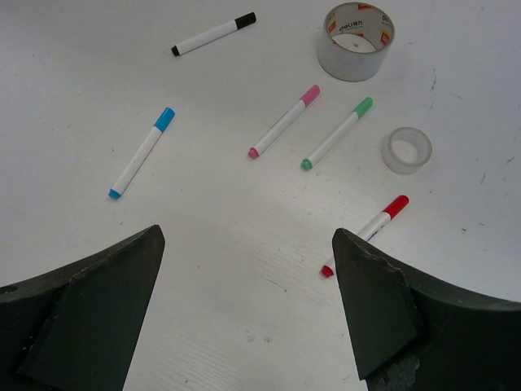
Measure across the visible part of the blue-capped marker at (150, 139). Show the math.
Physical span ≈ 12.3 cm
Edge pixels: (112, 197), (171, 108)
Span in pixels = √((171 − 112)² + (197 − 108)²) = 107 px
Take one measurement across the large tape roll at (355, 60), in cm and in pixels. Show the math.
Physical span ≈ 7.7 cm
Edge pixels: (322, 33), (387, 50)
Span in pixels = √((387 − 322)² + (50 − 33)²) = 67 px
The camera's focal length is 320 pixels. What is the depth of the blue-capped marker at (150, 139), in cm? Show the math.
Distance = focal length × physical span / span in pixels = 320 × 12.3 / 107 = 36.8 cm
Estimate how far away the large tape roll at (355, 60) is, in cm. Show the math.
Distance = focal length × physical span / span in pixels = 320 × 7.7 / 67 = 36.8 cm
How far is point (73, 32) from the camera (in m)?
0.425
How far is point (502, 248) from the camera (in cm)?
32.9
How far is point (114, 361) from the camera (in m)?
0.102
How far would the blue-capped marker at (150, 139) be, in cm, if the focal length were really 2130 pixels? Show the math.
Distance = focal length × physical span / span in pixels = 2130 × 12.3 / 107 = 244.9 cm
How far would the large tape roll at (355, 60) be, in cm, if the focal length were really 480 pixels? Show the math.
Distance = focal length × physical span / span in pixels = 480 × 7.7 / 67 = 55.2 cm
